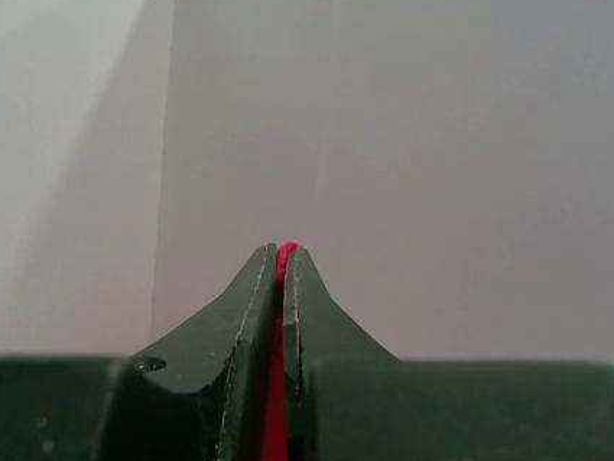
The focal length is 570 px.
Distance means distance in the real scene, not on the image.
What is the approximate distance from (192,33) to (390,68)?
1.441 feet

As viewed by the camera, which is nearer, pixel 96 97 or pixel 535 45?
pixel 535 45

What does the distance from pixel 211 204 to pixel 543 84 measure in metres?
0.662

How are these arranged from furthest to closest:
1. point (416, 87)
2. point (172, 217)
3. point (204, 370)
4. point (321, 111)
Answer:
point (172, 217), point (321, 111), point (416, 87), point (204, 370)

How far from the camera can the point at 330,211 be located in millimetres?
1015

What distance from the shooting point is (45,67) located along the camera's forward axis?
3.113ft

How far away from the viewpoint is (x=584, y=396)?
3.3 cm

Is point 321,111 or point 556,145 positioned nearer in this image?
point 556,145

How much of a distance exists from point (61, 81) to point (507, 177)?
0.768 meters

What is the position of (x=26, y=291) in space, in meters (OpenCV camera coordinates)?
(-0.506, 0.109, 1.023)

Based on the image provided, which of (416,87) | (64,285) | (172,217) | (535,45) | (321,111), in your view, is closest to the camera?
(535,45)

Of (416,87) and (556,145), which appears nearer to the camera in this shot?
(556,145)

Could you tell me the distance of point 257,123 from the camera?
106.8 centimetres

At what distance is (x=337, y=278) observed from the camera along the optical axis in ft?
3.372

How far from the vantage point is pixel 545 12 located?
0.786 metres

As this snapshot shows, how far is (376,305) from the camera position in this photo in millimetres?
995

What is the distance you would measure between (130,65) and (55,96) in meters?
0.170

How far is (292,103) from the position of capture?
1022 millimetres

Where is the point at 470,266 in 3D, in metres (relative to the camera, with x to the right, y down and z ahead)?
(0.256, 0.056, 0.892)

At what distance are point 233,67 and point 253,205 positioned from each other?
271 mm

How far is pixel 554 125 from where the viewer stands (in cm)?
79.7

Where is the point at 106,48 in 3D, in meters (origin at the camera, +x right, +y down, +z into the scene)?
(-0.375, -0.340, 1.034)

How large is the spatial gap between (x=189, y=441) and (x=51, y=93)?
3.443 ft
